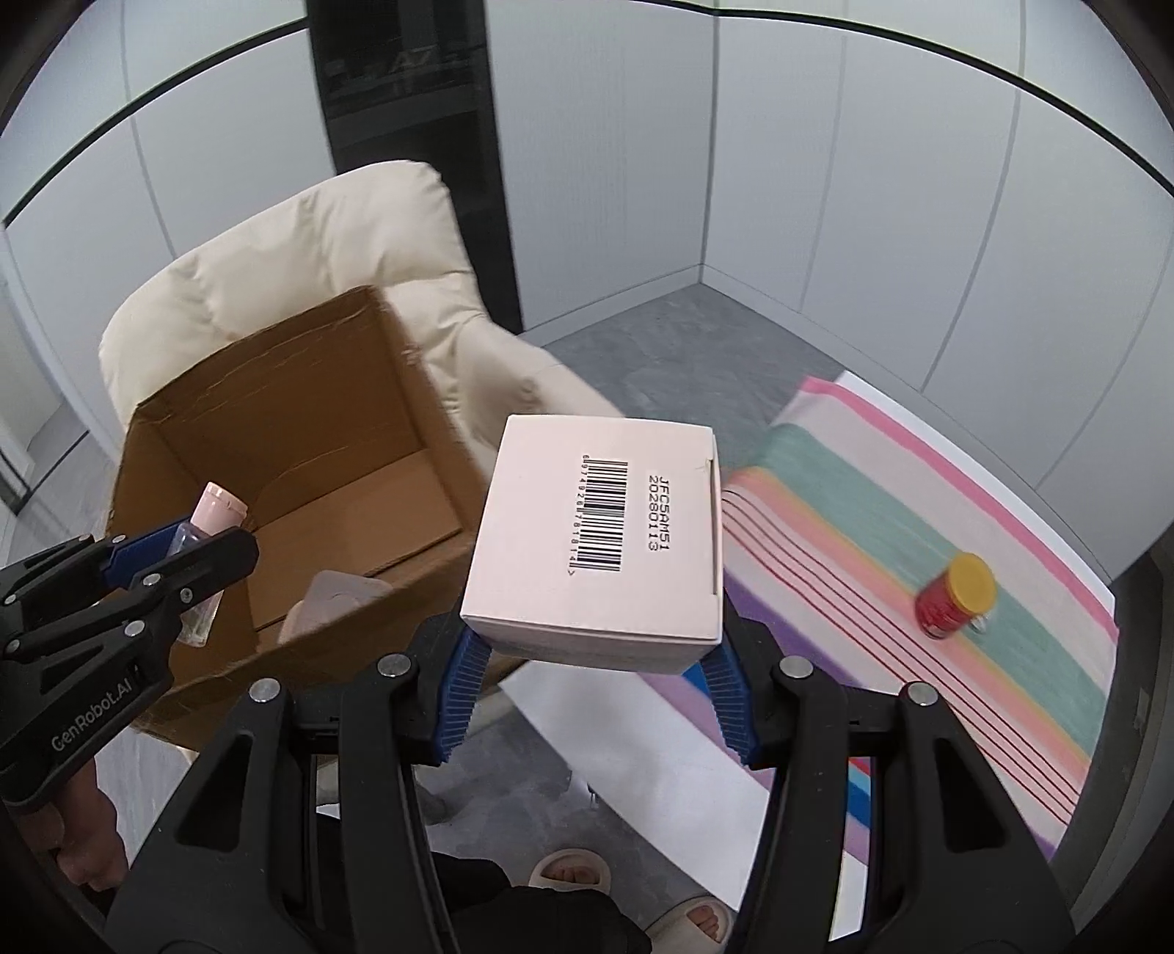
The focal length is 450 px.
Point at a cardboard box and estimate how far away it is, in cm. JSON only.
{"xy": [596, 561], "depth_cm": 8.7}
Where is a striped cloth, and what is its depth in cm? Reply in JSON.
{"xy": [850, 511], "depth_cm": 37.7}
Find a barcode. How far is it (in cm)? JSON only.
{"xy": [601, 498], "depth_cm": 9.5}
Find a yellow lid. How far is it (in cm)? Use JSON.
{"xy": [968, 577], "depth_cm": 25.8}
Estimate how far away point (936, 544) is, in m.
0.344
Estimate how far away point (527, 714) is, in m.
0.284
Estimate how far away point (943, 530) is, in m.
0.353
